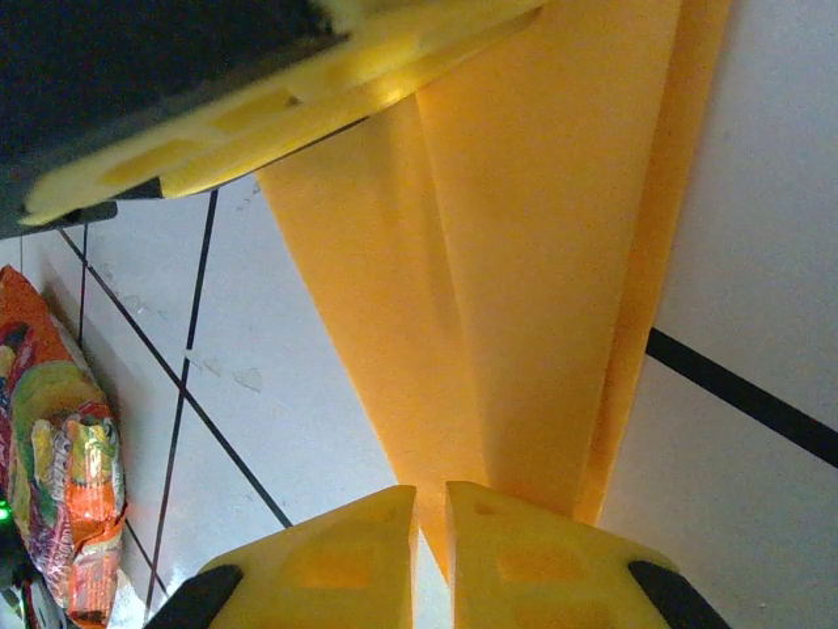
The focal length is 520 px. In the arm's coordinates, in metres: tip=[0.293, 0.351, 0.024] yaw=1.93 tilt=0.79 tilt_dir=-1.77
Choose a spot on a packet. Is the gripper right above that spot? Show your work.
Packet: pixel (59, 447)
Where the gripper would land: (468, 490)
Gap right in the picture ~ -0.175 m
Gap up in the picture ~ -0.019 m (measured in the arm's xy plane; from this camera angle, the point appears above the landing spot)
Picture right, in the arm's axes = (cos(yaw), sin(yaw)) = (cos(1.93), sin(1.93)) = (-0.352, 0.936)
Picture up, in the arm's axes = (-sin(yaw), cos(yaw)) = (-0.936, -0.352)
Move = gap right * picture right + gap up * picture up = -0.175 * (-0.352, 0.936) + (-0.019) * (-0.936, -0.352) = (0.079, -0.157) m
Target = tip + move = (0.293, 0.351) + (0.079, -0.157) = (0.372, 0.194) m
Length of the move = sqrt(0.079**2 + (-0.157)**2) = 0.176 m
Lined up (within 0.02 m)? 0.176 >= 0.02, so no
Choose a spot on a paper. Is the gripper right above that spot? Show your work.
Paper: pixel (524, 262)
Where the gripper would land: (468, 490)
Gap right in the picture ~ 0.015 m
Gap up in the picture ~ 0.045 m
Picture right, in the arm's axes = (cos(yaw), sin(yaw)) = (cos(1.93), sin(1.93)) = (-0.352, 0.936)
Picture up, in the arm's axes = (-sin(yaw), cos(yaw)) = (-0.936, -0.352)
Move = gap right * picture right + gap up * picture up = 0.015 * (-0.352, 0.936) + 0.045 * (-0.936, -0.352) = (-0.047, -0.002) m
Target = tip + move = (0.293, 0.351) + (-0.047, -0.002) = (0.246, 0.349) m
Length of the move = sqrt((-0.047)**2 + (-0.002)**2) = 0.047 m
Lined up (within 0.02 m)? 0.047 >= 0.02, so no
